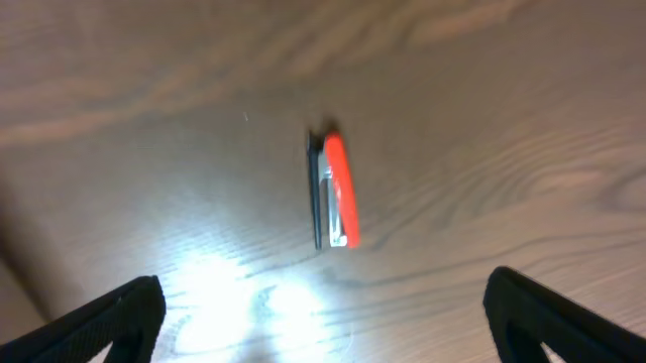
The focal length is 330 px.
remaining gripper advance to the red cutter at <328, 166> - 7.6 inches.
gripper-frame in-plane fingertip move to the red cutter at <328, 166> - Right: 0.2 inches; down: 1.5 inches.
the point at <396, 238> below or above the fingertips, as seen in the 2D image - Above.
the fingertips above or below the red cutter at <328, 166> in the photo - Below.
